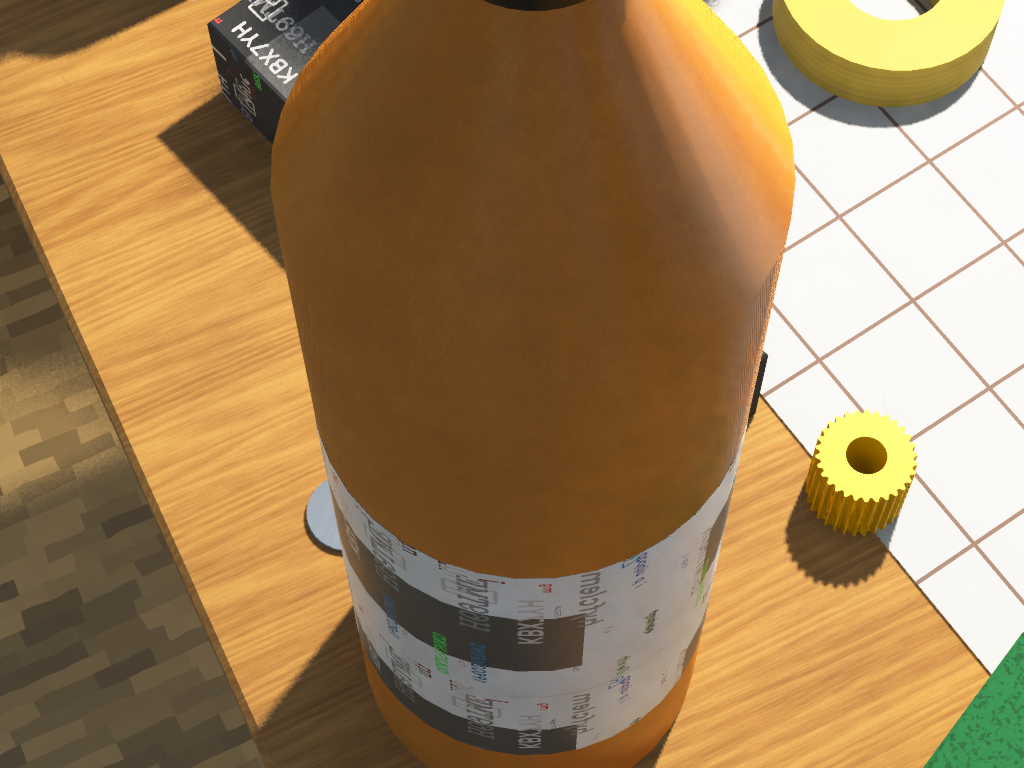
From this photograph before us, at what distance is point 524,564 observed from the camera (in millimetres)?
400

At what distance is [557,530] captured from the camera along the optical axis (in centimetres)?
38.5

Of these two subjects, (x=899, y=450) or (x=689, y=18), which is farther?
(x=899, y=450)

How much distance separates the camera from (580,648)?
1.459 ft

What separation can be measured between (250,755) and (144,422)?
0.74m

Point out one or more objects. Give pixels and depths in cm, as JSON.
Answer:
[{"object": "gear", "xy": [860, 472], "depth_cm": 58.4}]

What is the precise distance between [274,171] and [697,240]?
0.07 meters

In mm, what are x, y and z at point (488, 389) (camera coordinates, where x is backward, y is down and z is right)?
(-336, 1, -4)

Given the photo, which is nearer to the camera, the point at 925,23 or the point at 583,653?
the point at 583,653

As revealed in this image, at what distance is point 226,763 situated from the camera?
130.0cm

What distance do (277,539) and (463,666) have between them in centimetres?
13.1

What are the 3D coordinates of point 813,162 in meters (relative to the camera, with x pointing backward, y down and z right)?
(-0.629, -0.066, 0.089)

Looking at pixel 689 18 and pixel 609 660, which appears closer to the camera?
pixel 689 18

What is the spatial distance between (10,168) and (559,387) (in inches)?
13.40

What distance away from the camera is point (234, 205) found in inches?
24.60

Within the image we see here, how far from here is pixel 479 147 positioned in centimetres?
31.2

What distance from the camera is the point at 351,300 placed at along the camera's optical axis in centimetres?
33.9

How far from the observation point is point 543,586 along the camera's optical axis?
16.13 inches
